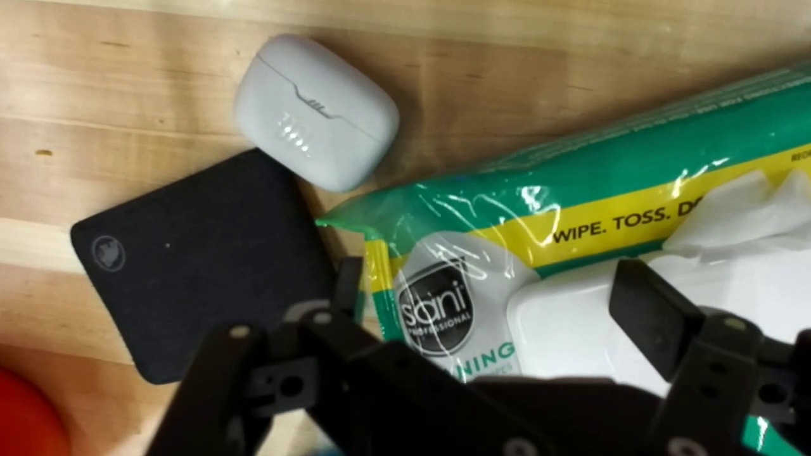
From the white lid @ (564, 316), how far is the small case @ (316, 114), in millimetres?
Close to 115 millimetres.
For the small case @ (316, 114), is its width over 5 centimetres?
Yes.
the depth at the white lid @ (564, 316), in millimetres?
Depth: 156 millimetres.
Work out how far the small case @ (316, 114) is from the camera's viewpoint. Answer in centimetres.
It's about 17.7 centimetres away.
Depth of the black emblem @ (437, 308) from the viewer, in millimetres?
Maybe 161 millimetres.
